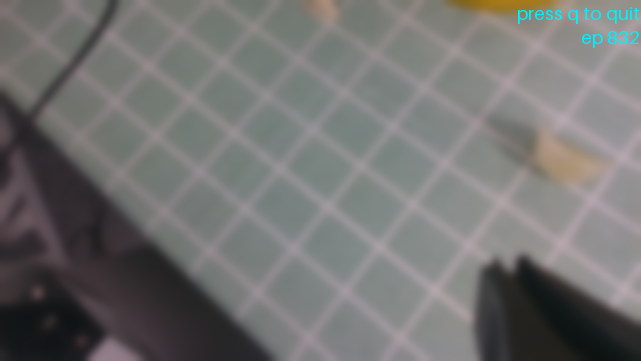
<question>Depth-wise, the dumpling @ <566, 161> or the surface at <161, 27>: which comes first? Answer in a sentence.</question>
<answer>The dumpling @ <566, 161> is nearer.</answer>
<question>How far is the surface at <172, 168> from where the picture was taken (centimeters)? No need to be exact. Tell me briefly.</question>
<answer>35 centimetres or so.</answer>
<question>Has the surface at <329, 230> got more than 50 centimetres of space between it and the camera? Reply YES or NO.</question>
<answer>NO</answer>
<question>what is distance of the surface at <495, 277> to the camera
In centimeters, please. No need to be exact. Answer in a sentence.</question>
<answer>The camera is 10 centimetres from the surface at <495, 277>.</answer>
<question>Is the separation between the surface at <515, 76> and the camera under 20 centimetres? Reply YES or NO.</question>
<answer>NO</answer>
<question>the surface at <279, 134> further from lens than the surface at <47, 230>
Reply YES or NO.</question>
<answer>NO</answer>
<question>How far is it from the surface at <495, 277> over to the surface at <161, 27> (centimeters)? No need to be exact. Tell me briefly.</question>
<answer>Best guess: 37 centimetres.</answer>
